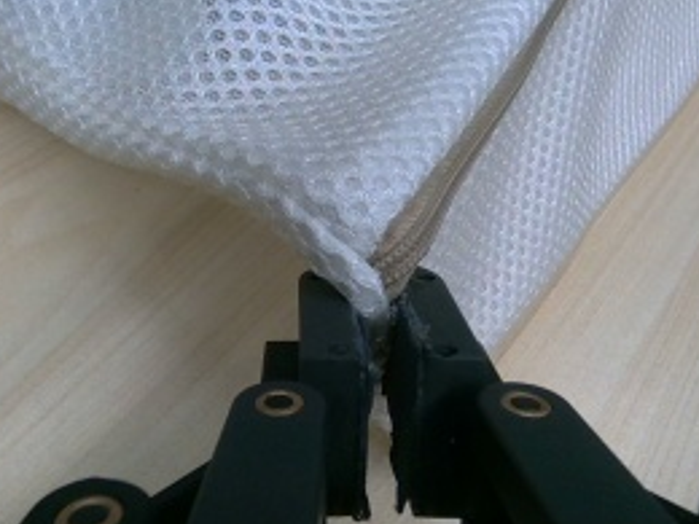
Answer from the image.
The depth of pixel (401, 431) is 8.3 cm.
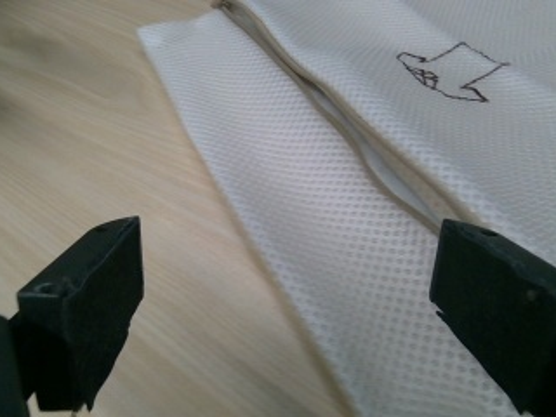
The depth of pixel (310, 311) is 14.3 cm.
